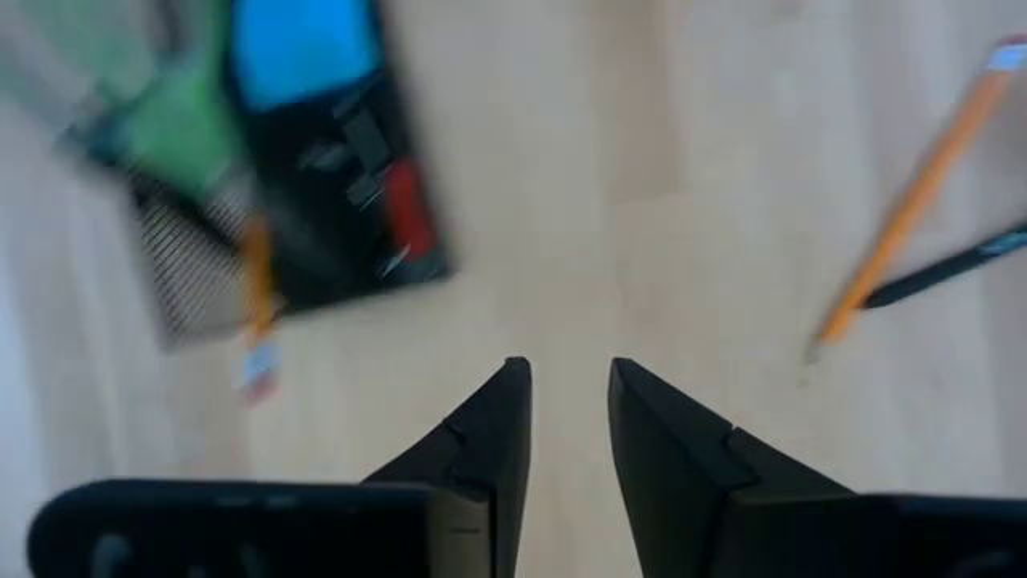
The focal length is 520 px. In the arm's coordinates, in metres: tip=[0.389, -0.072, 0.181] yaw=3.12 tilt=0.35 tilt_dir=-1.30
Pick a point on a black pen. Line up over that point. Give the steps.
Black pen: at (1003, 243)
Going straight down, the gripper lands at: (571, 322)
Error right in the picture: about 0.229 m
Error up in the picture: about 0.044 m
Picture right, in the arm's axes = (cos(yaw), sin(yaw)) = (cos(3.12), sin(3.12)) = (-1.000, 0.022)
Picture up, in the arm's axes = (-sin(yaw), cos(yaw)) = (-0.022, -1.000)
Move = error right * picture right + error up * picture up = 0.229 * (-1.000, 0.022) + 0.044 * (-0.022, -1.000) = (-0.230, -0.039) m
Goal = tip + move = (0.389, -0.072) + (-0.230, -0.039) = (0.159, -0.111) m
Length of the move = sqrt((-0.230)^2 + (-0.039)^2) = 0.233 m
Lined up to begin with (within 0.02 m)? 0.233 >= 0.02, so no
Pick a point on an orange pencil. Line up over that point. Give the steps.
Orange pencil: at (974, 111)
Going straight down, the gripper lands at: (571, 322)
Error right in the picture: about 0.213 m
Error up in the picture: about 0.114 m
Picture right, in the arm's axes = (cos(yaw), sin(yaw)) = (cos(3.12), sin(3.12)) = (-1.000, 0.022)
Picture up, in the arm's axes = (-sin(yaw), cos(yaw)) = (-0.022, -1.000)
Move = error right * picture right + error up * picture up = 0.213 * (-1.000, 0.022) + 0.114 * (-0.022, -1.000) = (-0.216, -0.109) m
Goal = tip + move = (0.389, -0.072) + (-0.216, -0.109) = (0.173, -0.181) m
Length of the move = sqrt((-0.216)^2 + (-0.109)^2) = 0.242 m
Lined up to begin with (within 0.02 m)? 0.242 >= 0.02, so no
